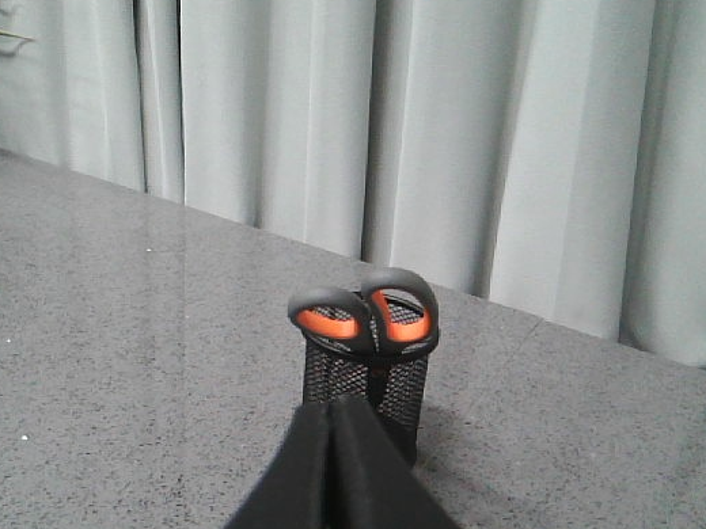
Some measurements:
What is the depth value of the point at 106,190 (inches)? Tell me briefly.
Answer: About 35.4 inches from the camera.
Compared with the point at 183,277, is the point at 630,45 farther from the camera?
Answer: No.
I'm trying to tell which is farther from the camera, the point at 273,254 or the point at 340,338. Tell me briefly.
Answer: That would be the point at 273,254.
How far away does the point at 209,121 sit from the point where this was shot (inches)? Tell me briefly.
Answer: It's 31.7 inches away.
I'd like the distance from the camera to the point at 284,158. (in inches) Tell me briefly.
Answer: Close to 31.6 inches.
